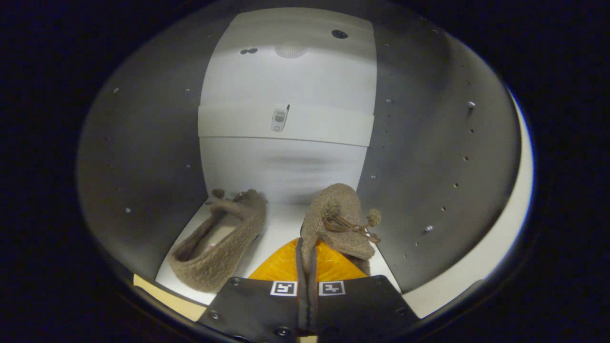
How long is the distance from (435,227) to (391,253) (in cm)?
9.8

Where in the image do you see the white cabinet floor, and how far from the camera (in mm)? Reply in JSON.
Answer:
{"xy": [279, 229], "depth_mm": 258}

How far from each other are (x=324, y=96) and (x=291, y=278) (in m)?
0.30

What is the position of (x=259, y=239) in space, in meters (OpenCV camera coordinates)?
(-0.080, 0.115, 0.228)

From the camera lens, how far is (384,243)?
0.21 metres

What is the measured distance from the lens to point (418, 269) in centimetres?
11.6

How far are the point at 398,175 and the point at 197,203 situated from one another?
0.38m

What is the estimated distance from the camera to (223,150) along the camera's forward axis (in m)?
0.27

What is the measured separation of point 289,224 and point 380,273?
0.610 feet

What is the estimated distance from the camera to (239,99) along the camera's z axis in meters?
0.23

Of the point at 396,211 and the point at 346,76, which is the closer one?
the point at 396,211

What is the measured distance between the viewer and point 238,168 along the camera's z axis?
0.29 meters

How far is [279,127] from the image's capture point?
0.27 meters

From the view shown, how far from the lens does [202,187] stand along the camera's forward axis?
28.9 cm

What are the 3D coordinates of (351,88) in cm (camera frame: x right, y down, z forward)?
(8.1, -19.4, 24.4)

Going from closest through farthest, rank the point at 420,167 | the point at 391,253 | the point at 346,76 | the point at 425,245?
the point at 425,245 → the point at 420,167 → the point at 391,253 → the point at 346,76

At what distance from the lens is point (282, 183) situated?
0.32m

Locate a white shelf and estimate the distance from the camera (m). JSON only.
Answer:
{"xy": [286, 126], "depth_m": 0.267}

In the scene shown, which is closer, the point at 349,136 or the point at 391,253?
the point at 391,253

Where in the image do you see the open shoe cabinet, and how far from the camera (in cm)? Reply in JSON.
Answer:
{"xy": [286, 157], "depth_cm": 29.4}
